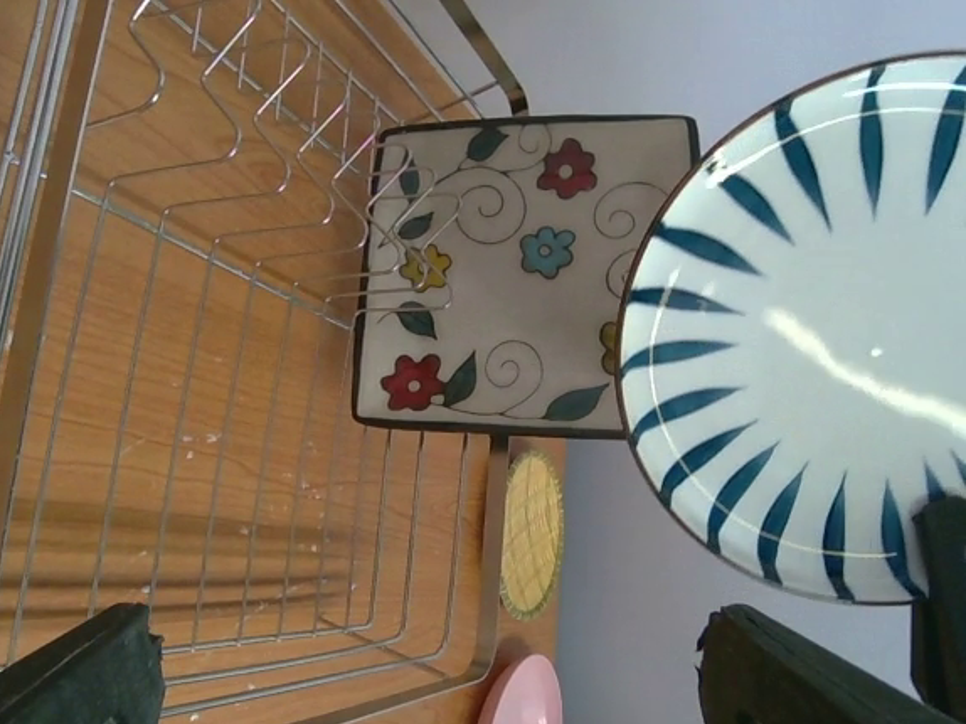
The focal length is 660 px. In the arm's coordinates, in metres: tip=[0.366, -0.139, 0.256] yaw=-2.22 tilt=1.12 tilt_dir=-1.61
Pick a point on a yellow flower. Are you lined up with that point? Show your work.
Yellow flower: pixel (429, 276)
Where the gripper would land, going straight down: left of the image
Offset right in the image ≈ 0.283 m
Offset up in the image ≈ 0.157 m
Image right, in the arm's axes = (cos(yaw), sin(yaw)) = (cos(-2.22), sin(-2.22)) = (-0.605, -0.797)
Image up, in the arm's axes = (-sin(yaw), cos(yaw)) = (0.797, -0.605)
Move = offset right · image right + offset up · image up = 0.283 · (-0.605, -0.797) + 0.157 · (0.797, -0.605) = (-0.046, -0.321) m
New position = tip + move = (0.366, -0.139) + (-0.046, -0.321) = (0.320, -0.460) m
Length of the move = √((-0.046)² + (-0.321)²) = 0.324 m
Lined up (within 0.02 m)? 0.324 ≥ 0.02, so no
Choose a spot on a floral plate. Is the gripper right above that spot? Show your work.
Floral plate: pixel (512, 223)
Where the gripper would land, going straight down: left of the image
Offset right in the image ≈ 0.305 m
Offset up in the image ≈ 0.192 m
Image right, in the arm's axes = (cos(yaw), sin(yaw)) = (cos(-2.22), sin(-2.22)) = (-0.605, -0.797)
Image up, in the arm's axes = (-sin(yaw), cos(yaw)) = (0.797, -0.605)
Move = offset right · image right + offset up · image up = 0.305 · (-0.605, -0.797) + 0.192 · (0.797, -0.605) = (-0.032, -0.359) m
New position = tip + move = (0.366, -0.139) + (-0.032, -0.359) = (0.334, -0.498) m
Length of the move = √((-0.032)² + (-0.359)²) = 0.360 m
Lined up (within 0.02 m)? 0.360 ≥ 0.02, so no
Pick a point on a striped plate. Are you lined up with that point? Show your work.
Striped plate: pixel (791, 346)
Where the gripper would land, going straight down: left of the image
Offset right in the image ≈ 0.210 m
Offset up in the image ≈ 0.076 m
Image right, in the arm's axes = (cos(yaw), sin(yaw)) = (cos(-2.22), sin(-2.22)) = (-0.605, -0.797)
Image up, in the arm's axes = (-sin(yaw), cos(yaw)) = (0.797, -0.605)
Move = offset right · image right + offset up · image up = 0.210 · (-0.605, -0.797) + 0.076 · (0.797, -0.605) = (-0.066, -0.213) m
New position = tip + move = (0.366, -0.139) + (-0.066, -0.213) = (0.300, -0.352) m
Length of the move = √((-0.066)² + (-0.213)²) = 0.223 m
Lined up (within 0.02 m)? 0.223 ≥ 0.02, so no
